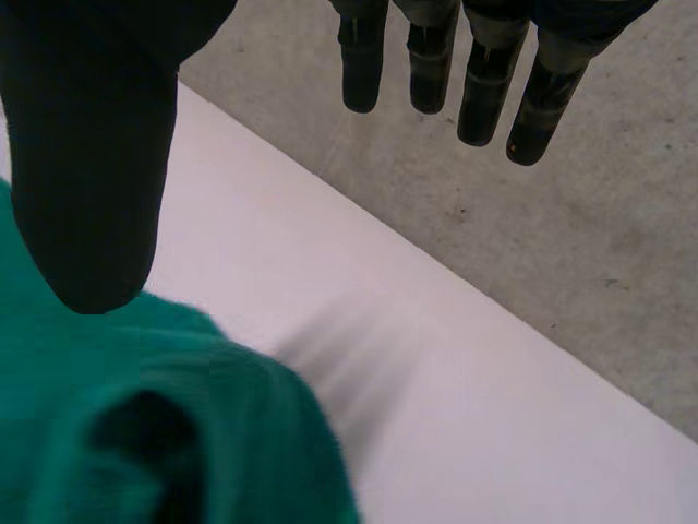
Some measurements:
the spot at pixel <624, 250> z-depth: 509 millimetres
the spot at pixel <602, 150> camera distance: 490 millimetres
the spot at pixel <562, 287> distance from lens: 552 millimetres
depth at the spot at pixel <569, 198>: 520 millimetres
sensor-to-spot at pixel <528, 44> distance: 492 millimetres
